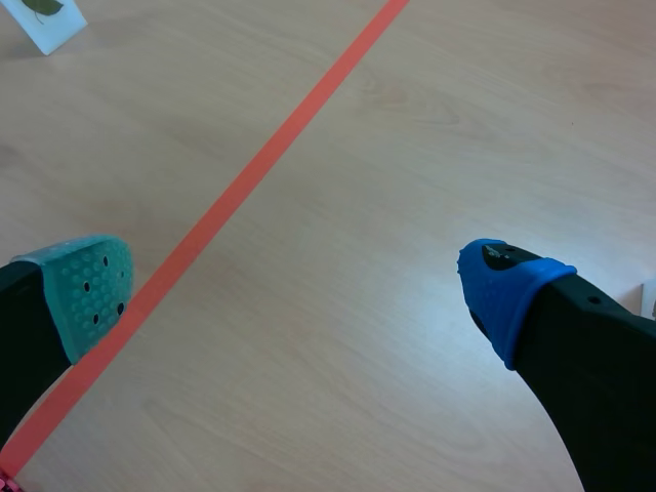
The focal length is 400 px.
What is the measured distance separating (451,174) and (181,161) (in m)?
0.242

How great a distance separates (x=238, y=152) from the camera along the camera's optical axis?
367mm

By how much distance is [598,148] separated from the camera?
1.138ft

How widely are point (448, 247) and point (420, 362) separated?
3.65 inches

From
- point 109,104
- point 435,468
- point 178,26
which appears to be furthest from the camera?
point 178,26

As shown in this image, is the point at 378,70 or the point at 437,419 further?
the point at 378,70

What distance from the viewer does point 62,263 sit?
0.084m

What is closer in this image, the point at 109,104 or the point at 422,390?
the point at 422,390

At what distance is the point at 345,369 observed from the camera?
0.281 m

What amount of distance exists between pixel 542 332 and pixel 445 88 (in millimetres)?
356

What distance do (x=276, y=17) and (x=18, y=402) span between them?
0.467 metres

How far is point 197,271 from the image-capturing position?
319 mm

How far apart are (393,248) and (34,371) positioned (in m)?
0.262

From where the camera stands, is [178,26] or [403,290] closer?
[403,290]

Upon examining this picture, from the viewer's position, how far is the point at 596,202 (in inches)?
12.77

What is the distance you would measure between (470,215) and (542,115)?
0.431 ft

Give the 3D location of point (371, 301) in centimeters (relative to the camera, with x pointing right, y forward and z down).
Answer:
(2.7, 30.1, 4.3)

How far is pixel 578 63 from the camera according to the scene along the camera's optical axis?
1.282 feet

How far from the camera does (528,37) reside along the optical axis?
411 mm

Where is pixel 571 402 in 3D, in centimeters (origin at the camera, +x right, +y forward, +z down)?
(4.5, 7.5, 3.0)

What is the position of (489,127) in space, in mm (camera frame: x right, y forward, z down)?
(141, 364, -106)

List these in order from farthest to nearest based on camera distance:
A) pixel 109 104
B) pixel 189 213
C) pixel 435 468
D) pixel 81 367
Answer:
pixel 109 104, pixel 189 213, pixel 81 367, pixel 435 468

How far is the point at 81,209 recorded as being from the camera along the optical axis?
348mm
